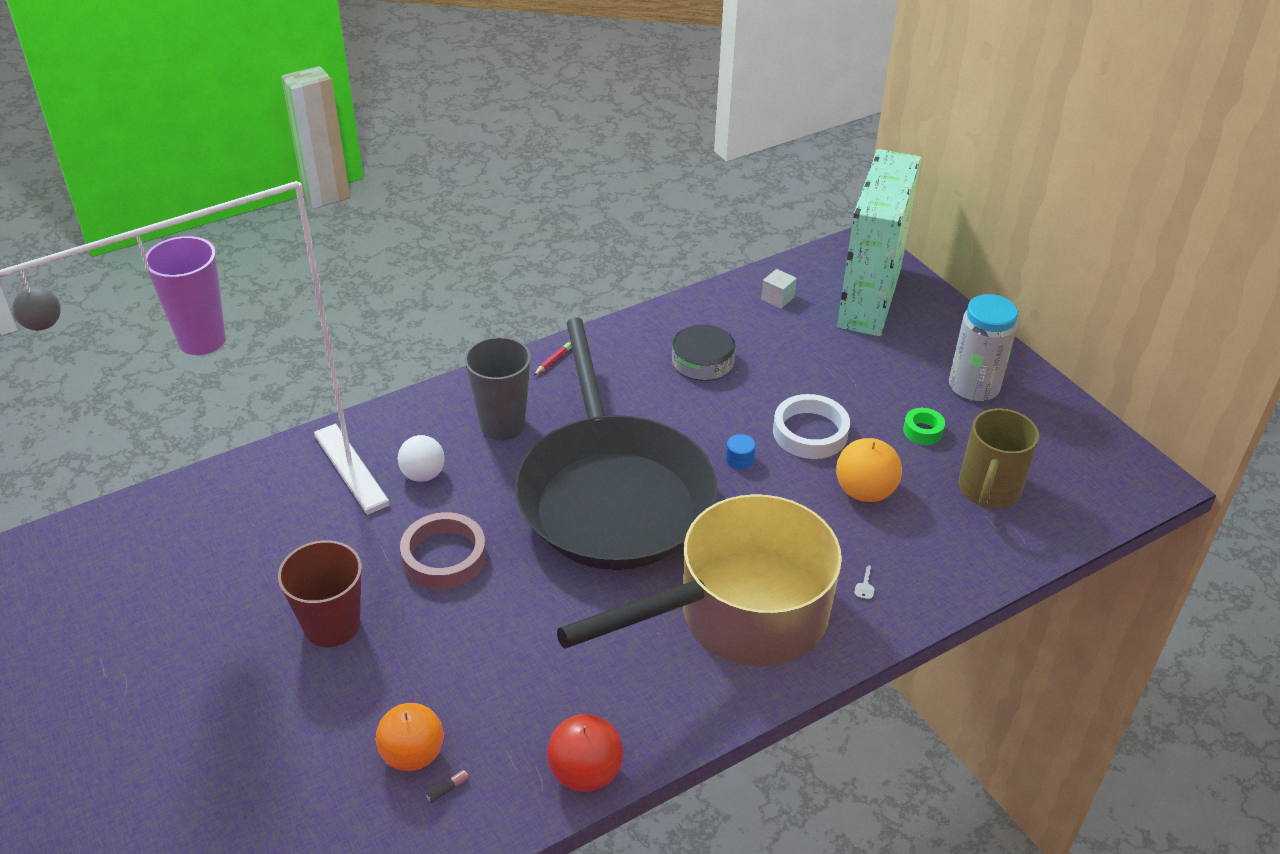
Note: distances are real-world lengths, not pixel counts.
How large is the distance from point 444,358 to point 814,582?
1.832 metres

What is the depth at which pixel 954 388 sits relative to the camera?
5.780ft

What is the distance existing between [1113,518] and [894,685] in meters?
0.981

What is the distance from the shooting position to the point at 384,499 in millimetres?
1595

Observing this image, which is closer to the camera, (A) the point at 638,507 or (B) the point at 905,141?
(A) the point at 638,507

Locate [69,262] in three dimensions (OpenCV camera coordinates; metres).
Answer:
(-1.483, -0.428, 3.449)

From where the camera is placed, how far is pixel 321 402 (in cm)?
306.9

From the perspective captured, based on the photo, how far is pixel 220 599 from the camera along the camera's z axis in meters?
1.494

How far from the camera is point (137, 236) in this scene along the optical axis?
1295mm

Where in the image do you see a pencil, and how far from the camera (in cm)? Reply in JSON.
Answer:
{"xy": [554, 358], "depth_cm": 179.7}

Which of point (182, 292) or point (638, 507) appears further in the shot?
point (638, 507)

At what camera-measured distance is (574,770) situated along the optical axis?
4.201ft

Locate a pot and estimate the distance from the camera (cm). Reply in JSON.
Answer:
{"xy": [745, 572], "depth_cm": 153.0}

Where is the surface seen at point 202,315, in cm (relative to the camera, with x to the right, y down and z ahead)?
(-45.0, -11.5, 136.3)

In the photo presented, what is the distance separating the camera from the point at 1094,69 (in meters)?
1.573

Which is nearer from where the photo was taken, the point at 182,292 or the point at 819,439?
the point at 182,292

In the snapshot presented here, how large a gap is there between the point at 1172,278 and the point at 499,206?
2.366 meters

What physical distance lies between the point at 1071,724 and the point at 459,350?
1724 mm

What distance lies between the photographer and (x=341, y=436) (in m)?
1.674
